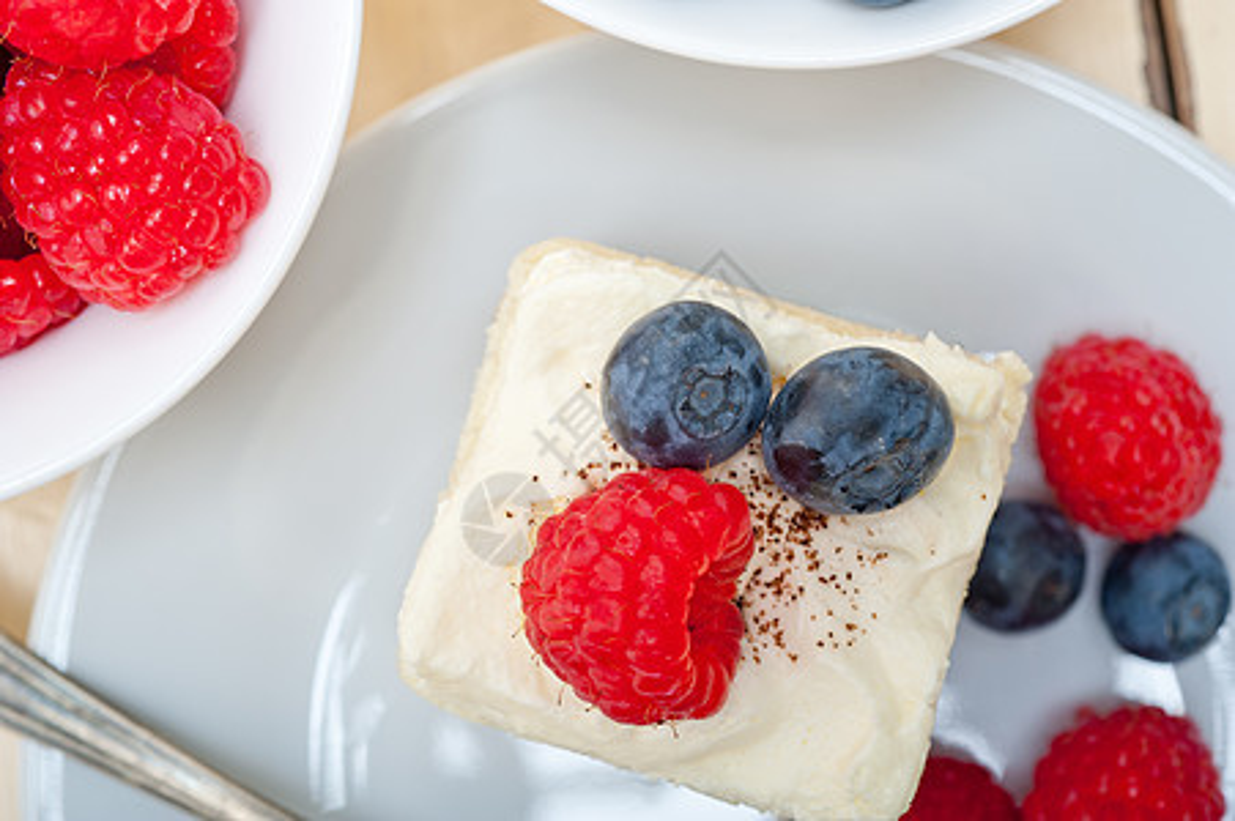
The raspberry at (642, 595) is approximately 2 centimeters in width.
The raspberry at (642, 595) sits 18 centimeters from the camera.
